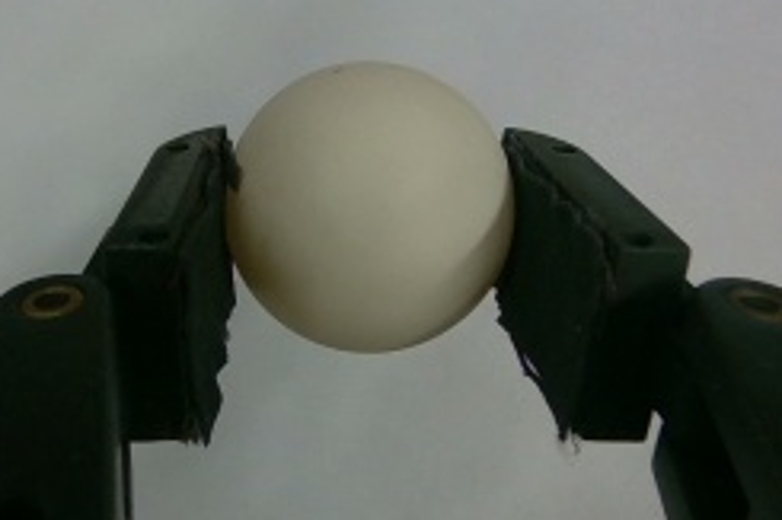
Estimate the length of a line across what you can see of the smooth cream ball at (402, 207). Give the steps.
True span ~ 3.8 cm
Edge pixels: (228, 207), (512, 207)
Apparent span = 512 - 228 = 284 px
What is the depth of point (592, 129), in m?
0.22
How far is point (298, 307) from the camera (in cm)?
9.0
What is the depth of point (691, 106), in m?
0.23
